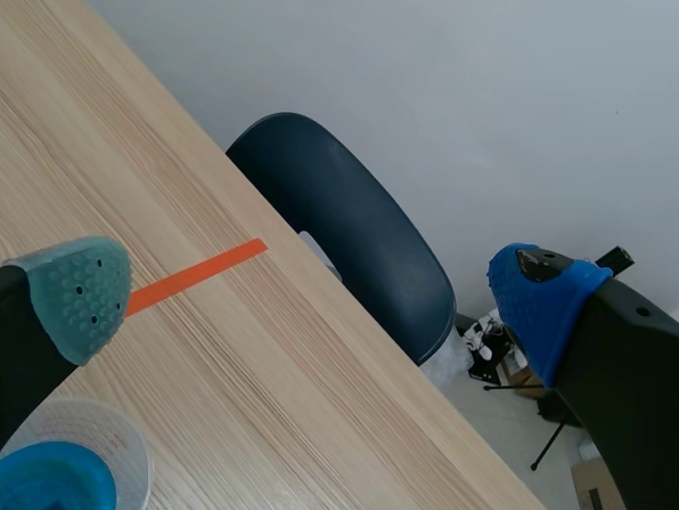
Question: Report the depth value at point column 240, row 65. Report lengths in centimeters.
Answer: About 108.4cm.

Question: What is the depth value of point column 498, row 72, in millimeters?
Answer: Close to 1160mm.

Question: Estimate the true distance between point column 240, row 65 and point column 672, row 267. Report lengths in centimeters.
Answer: It's about 203.1cm.

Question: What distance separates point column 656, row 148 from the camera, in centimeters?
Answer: I'd say 140.7cm.

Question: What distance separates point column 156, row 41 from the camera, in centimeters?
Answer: I'd say 101.2cm.

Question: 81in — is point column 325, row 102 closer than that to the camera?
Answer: yes

